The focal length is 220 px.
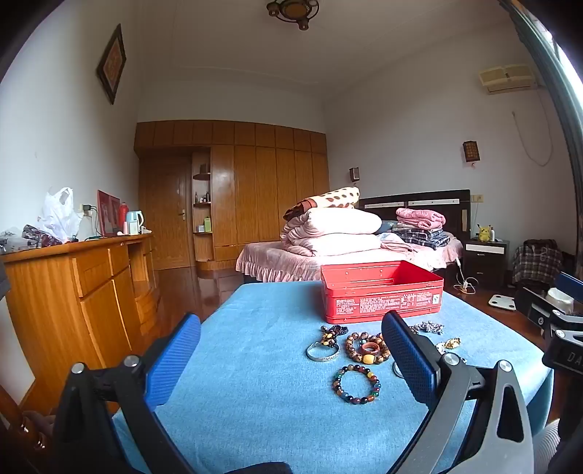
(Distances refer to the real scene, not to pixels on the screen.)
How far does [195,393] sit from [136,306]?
1364mm

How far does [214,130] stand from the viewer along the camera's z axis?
3262 millimetres

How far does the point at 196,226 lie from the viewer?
11.579 feet

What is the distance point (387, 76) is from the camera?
2.588 meters

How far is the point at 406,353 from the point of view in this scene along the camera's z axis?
7.6 centimetres

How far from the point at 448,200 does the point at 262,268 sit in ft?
7.586

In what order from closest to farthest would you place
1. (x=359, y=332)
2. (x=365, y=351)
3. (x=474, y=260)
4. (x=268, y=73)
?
(x=365, y=351) < (x=359, y=332) < (x=474, y=260) < (x=268, y=73)

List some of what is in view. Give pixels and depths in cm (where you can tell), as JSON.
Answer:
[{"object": "wooden dresser", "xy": [84, 284]}, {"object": "multicoloured bead bracelet", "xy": [356, 384]}, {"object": "blue cloth table", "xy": [255, 365], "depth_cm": 27.8}, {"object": "silver bangle", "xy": [323, 352]}, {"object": "open red tin box", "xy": [381, 292], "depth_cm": 37.9}]

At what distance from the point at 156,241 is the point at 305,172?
3053mm

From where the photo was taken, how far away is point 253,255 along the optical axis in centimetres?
223.8

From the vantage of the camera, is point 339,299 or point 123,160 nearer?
point 339,299

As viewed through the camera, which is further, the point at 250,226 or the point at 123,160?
the point at 250,226

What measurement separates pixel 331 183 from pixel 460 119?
2.800 meters

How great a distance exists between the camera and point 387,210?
3085 mm

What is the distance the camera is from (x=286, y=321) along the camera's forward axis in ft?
1.380

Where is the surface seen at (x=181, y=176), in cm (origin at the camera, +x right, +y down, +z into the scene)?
(-198.9, -131.1, 357.1)

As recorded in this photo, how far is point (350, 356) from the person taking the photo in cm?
27.8

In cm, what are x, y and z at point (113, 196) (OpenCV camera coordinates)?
(-214.5, -63.2, 202.6)
